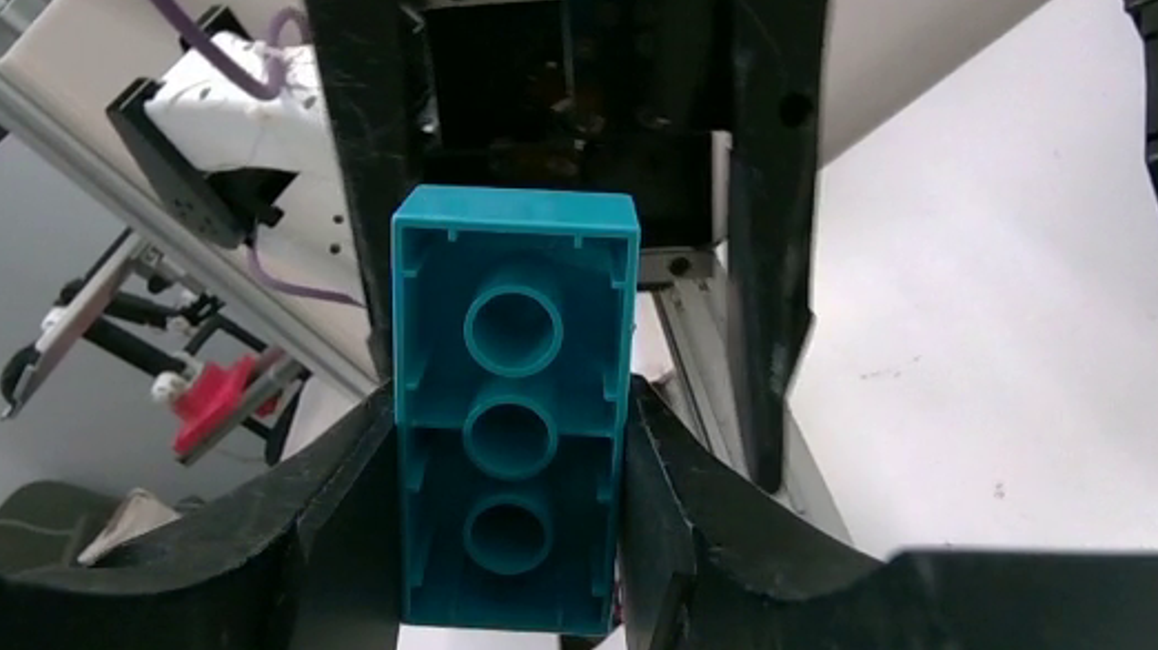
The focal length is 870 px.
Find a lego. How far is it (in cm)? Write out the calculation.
Position in the image: (513, 280)
Endpoints: (396, 404), (624, 415)
Size in the image = √((624 - 396)² + (415 - 404)²) = 228 px
Real size ≈ 3.1 cm
Distance = focal length × real size / size in the image = 870 × 3.1 / 228 = 11.8 cm
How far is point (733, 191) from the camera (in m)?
0.20
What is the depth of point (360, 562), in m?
0.10
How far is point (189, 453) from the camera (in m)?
1.48
